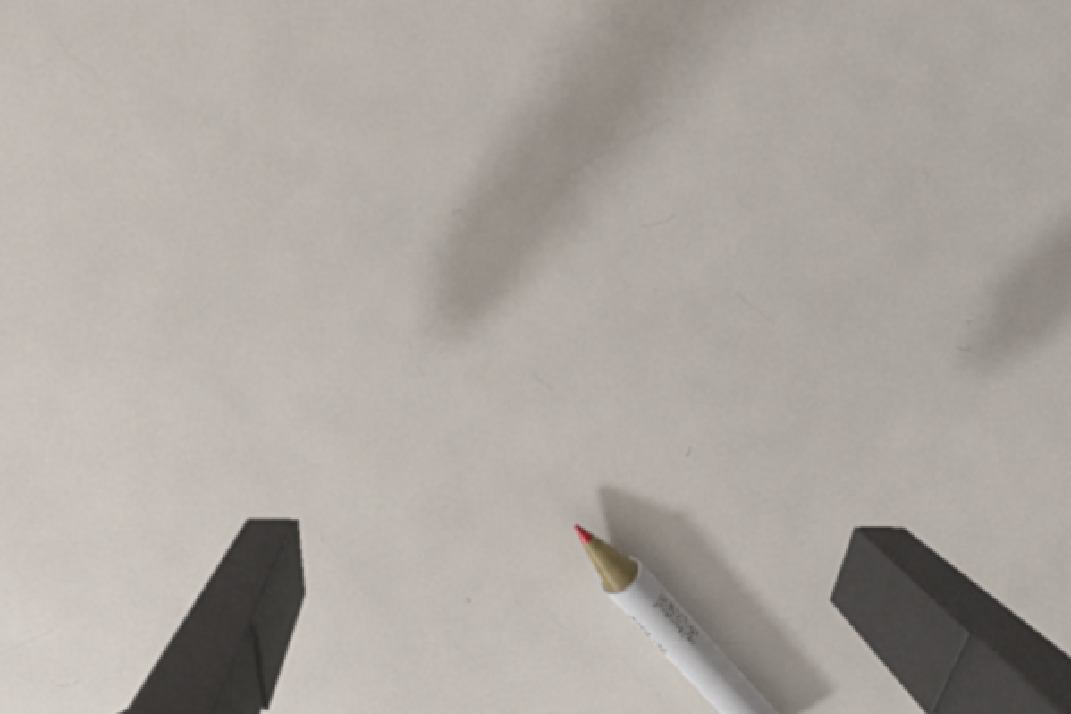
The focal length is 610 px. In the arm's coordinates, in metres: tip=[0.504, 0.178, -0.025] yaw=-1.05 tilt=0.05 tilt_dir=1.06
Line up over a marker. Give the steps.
Marker: pixel (691, 650)
Spot straight below the gripper: (551, 485)
Gap right in the image ≈ 0.035 m
Gap up in the image ≈ -0.037 m
Image right, in the arm's axes = (cos(yaw), sin(yaw)) = (cos(-1.05), sin(-1.05)) = (0.498, -0.867)
Image up, in the arm's axes = (-sin(yaw), cos(yaw)) = (0.867, 0.498)
Move = gap right × image right + gap up × image up = 0.035 × (0.498, -0.867) + (-0.037) × (0.867, 0.498) = (-0.015, -0.049) m
Target = tip + move = (0.504, 0.178) + (-0.015, -0.049) = (0.489, 0.129) m
Length of the move = √((-0.015)² + (-0.049)²) = 0.051 m
Already lined up (within 0.02 m)? 0.051 ≥ 0.02, so no
